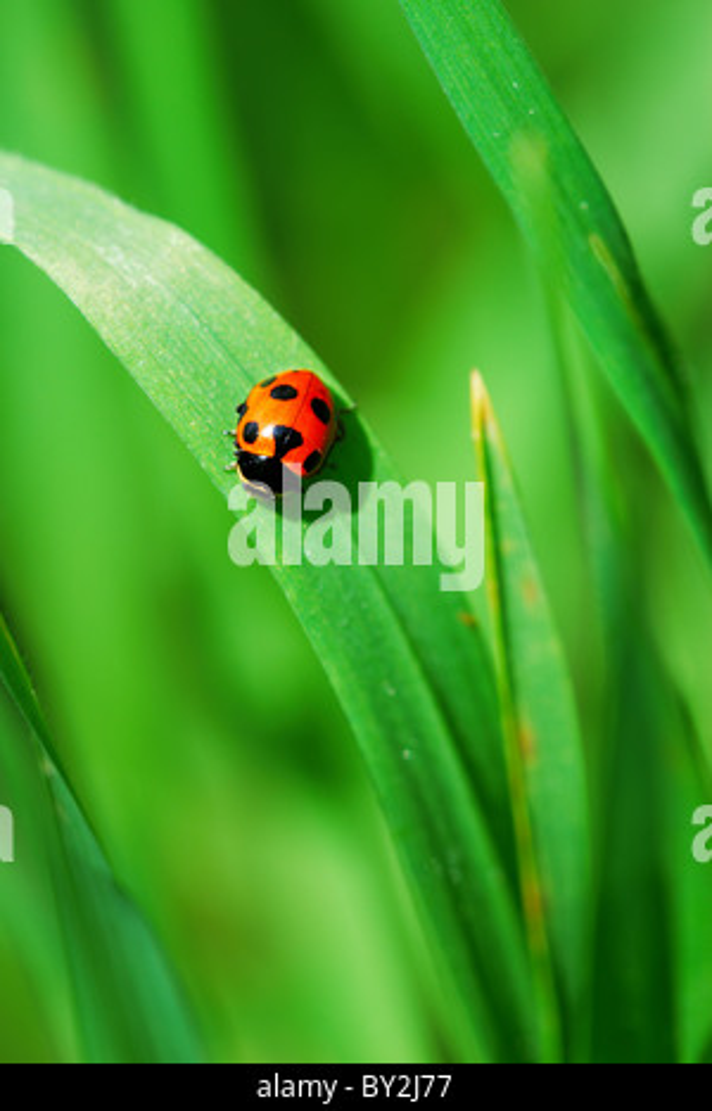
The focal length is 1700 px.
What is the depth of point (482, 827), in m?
0.077
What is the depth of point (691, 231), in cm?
10.5
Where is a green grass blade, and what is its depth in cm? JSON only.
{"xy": [539, 746], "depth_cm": 7.7}
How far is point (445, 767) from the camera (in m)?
0.076
